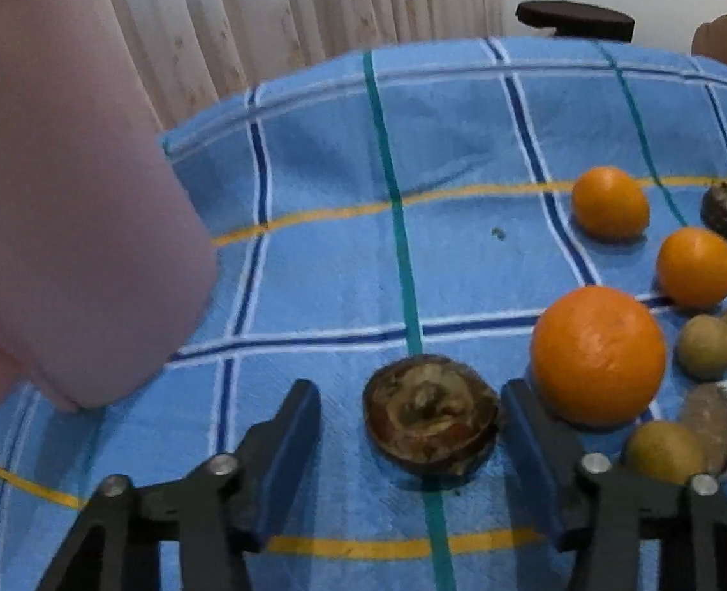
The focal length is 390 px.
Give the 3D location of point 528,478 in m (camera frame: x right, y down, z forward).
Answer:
(0.038, 0.044, 0.080)

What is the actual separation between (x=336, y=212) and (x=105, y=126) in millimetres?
124

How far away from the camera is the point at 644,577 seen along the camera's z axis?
0.230 feet

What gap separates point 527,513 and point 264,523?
0.076m

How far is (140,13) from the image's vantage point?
0.535m

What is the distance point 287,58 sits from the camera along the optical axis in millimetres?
889

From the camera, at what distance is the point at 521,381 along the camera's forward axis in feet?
0.344

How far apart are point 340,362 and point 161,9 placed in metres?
0.818

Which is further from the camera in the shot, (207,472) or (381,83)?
(381,83)

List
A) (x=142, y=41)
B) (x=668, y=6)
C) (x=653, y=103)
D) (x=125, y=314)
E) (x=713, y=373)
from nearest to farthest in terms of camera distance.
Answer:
1. (x=713, y=373)
2. (x=125, y=314)
3. (x=653, y=103)
4. (x=142, y=41)
5. (x=668, y=6)

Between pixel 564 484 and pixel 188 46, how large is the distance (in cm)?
88.1

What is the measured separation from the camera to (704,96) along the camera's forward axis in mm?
160

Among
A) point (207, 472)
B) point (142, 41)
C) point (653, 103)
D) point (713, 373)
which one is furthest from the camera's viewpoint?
point (142, 41)

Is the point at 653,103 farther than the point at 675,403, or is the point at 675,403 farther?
the point at 653,103

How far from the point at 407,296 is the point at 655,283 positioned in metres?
0.113

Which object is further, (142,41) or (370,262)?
(142,41)

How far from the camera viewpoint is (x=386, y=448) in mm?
105

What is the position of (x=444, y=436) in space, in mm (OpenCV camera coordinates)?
(21, 38, 100)

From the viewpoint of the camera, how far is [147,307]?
0.500 feet

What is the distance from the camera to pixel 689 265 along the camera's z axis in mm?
112

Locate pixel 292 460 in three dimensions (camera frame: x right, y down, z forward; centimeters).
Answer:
(-1.9, 4.2, 9.3)

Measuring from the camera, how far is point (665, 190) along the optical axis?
0.168 metres

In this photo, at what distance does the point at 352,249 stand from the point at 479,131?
0.313 feet
